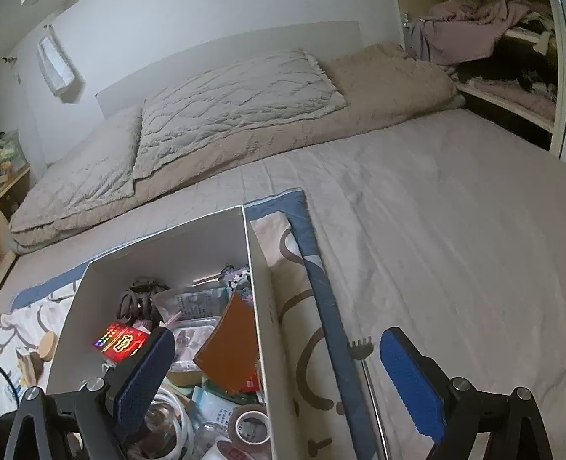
1. Is the surface at x=328, y=274 set back farther from the camera than the surface at x=275, y=223? Reply YES or NO.
NO
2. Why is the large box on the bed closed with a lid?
It isn't closed; the large box is open and its contents are visible.
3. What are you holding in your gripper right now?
Nothing, the gripper is open
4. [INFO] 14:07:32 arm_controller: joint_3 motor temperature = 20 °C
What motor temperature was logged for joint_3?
20 °C
5. i need the depth for the beige bed sheet at x=466, y=241
Use cm.
33.5 cm
6. Checking: how far is the surface at x=370, y=293 from my camera right now in cm?
31.5 cm
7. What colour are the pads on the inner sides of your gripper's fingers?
Blue
